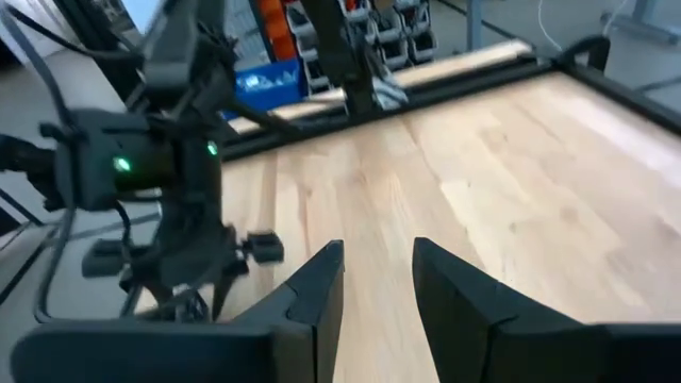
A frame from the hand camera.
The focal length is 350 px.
depth of the spot at column 120, row 88: 55 centimetres
distance camera to the spot at column 34, row 227: 229 centimetres
distance camera to the spot at column 592, row 98: 54 centimetres
depth of the spot at column 608, row 314: 30 centimetres
